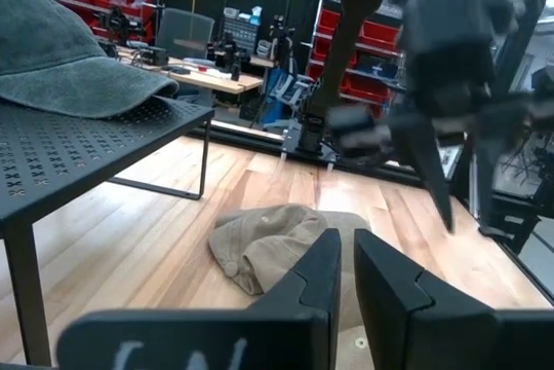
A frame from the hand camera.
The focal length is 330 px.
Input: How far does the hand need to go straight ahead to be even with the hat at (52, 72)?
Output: Roughly 24.2 centimetres.
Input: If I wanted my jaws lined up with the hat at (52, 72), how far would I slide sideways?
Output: Left: 27.0 centimetres.
